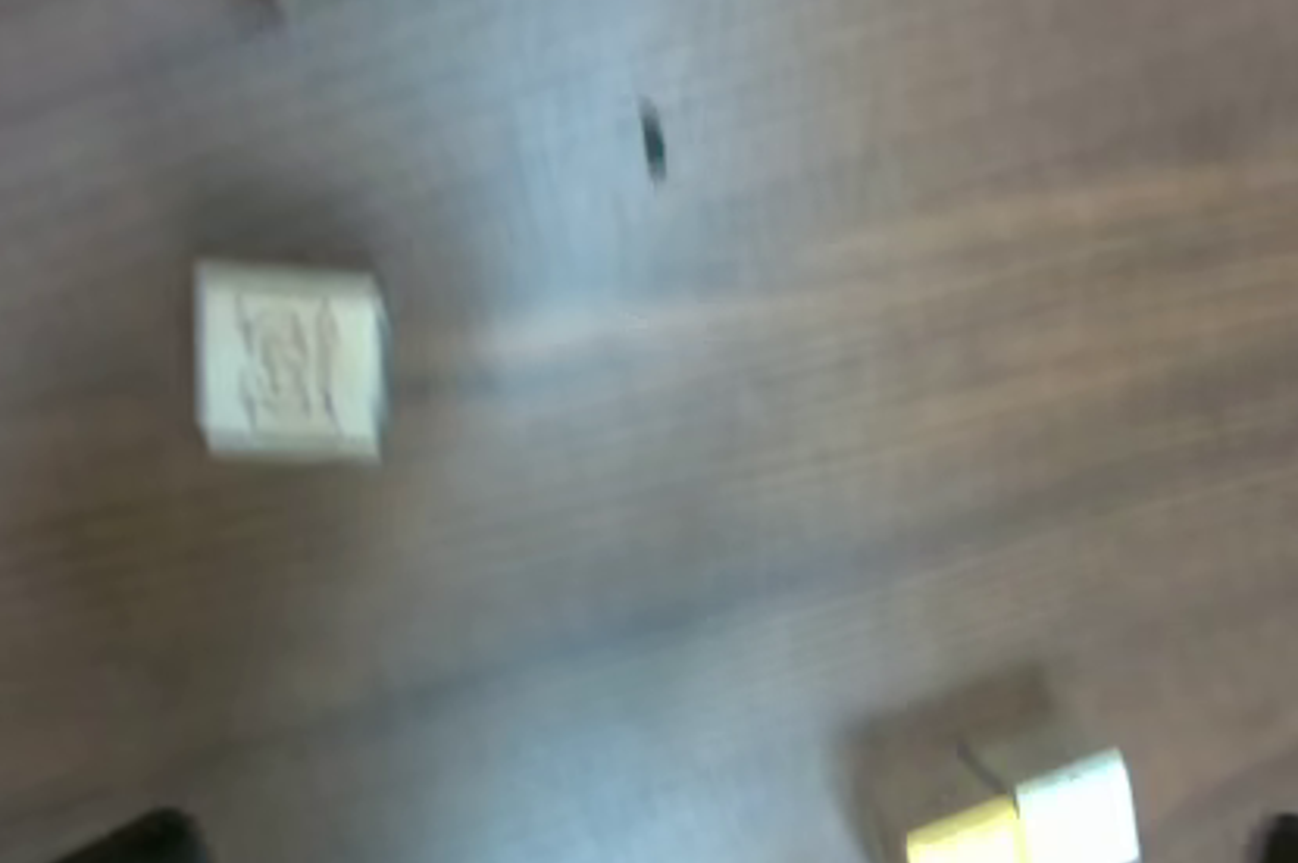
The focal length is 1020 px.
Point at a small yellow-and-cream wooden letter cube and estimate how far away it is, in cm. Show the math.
Pixel: (292, 320)
Edge pixels: (198, 359), (383, 359)
Apparent span = 383 − 198 = 185 px
True span ≈ 3.1 cm
Distance = focal length × true span / apparent span = 1020 × 3.1 / 185 = 17.1 cm
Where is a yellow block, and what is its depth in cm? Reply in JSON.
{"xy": [968, 852], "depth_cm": 24.6}
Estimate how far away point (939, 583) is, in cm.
26.3
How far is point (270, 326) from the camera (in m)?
0.18
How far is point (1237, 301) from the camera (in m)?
0.27
